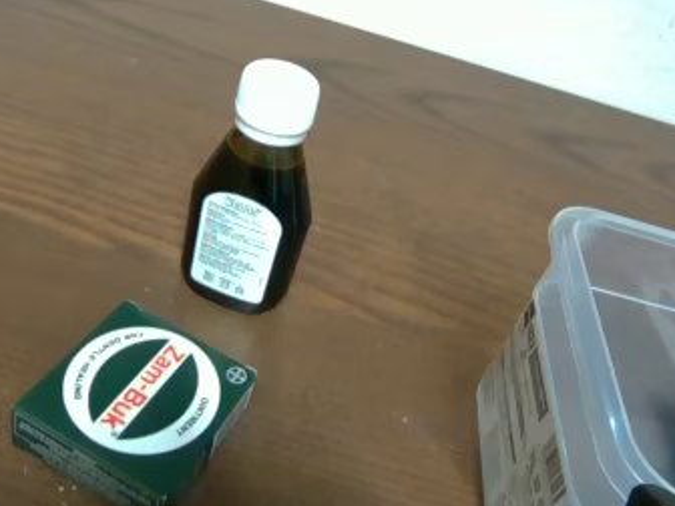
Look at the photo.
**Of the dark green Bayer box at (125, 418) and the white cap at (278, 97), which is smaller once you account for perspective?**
the white cap

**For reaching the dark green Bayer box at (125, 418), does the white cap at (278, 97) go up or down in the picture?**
down

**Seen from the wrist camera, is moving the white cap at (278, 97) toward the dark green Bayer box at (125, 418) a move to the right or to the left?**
left

